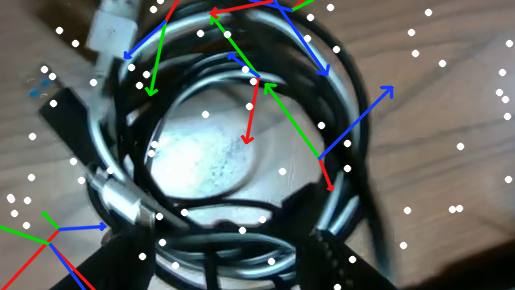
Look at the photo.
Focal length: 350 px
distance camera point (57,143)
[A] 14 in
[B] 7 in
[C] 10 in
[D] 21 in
[B] 7 in
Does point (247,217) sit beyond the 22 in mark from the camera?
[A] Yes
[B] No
[B] No
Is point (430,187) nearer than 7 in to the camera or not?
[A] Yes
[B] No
[B] No
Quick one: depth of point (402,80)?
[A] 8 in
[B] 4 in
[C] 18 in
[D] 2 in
[A] 8 in
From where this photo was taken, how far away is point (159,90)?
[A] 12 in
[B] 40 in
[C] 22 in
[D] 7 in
[D] 7 in
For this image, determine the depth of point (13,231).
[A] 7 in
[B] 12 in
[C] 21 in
[A] 7 in
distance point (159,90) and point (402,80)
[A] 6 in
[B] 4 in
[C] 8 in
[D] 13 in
[A] 6 in
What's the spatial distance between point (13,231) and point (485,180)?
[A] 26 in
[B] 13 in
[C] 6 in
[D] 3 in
[B] 13 in
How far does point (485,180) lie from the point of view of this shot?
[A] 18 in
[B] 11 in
[B] 11 in
